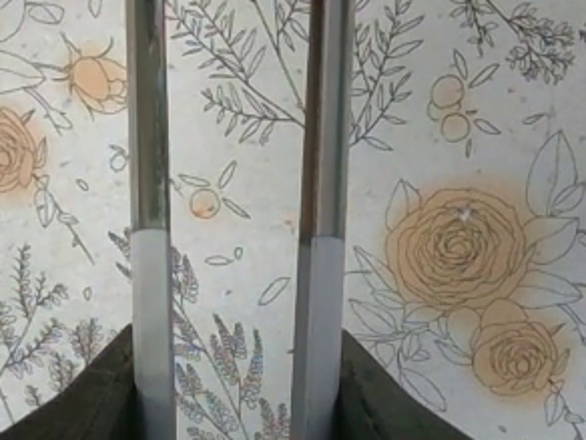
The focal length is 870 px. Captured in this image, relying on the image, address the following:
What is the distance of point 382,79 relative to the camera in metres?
0.25

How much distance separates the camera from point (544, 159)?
25.3cm

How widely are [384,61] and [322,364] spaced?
0.15 meters

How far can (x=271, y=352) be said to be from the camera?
0.907ft

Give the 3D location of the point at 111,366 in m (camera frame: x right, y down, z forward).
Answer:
(-0.025, 0.020, 0.118)

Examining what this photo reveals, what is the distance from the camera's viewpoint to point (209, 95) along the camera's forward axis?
248 millimetres

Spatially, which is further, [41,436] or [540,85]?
[540,85]

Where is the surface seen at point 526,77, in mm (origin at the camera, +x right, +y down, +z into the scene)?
(64, -39, 245)

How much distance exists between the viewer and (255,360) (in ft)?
0.91

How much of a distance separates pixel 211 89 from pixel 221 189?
0.099ft

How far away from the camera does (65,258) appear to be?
0.27 m

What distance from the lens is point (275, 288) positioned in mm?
269

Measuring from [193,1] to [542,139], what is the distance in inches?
4.16

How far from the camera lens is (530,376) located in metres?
0.28

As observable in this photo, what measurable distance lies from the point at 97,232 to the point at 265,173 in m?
0.06

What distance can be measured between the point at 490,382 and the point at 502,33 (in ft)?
0.36

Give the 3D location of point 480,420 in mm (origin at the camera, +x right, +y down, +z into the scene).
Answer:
(60, 65, 283)

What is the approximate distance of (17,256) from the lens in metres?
0.27

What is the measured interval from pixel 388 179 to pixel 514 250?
44mm
